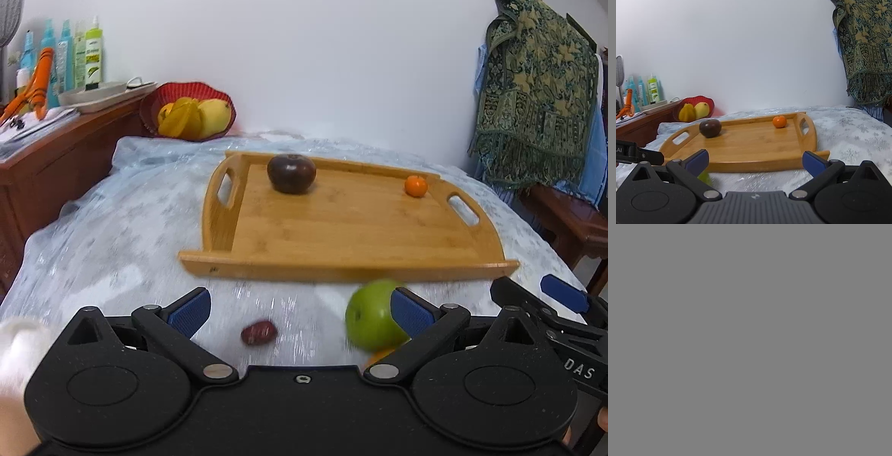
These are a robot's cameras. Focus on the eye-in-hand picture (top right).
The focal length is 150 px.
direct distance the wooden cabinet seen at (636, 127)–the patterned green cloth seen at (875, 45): 45 inches
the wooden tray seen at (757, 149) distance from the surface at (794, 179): 4 inches
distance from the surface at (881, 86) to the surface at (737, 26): 31 inches
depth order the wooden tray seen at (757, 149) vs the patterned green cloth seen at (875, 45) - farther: The patterned green cloth
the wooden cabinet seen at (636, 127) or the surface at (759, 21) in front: The wooden cabinet seen at (636, 127)
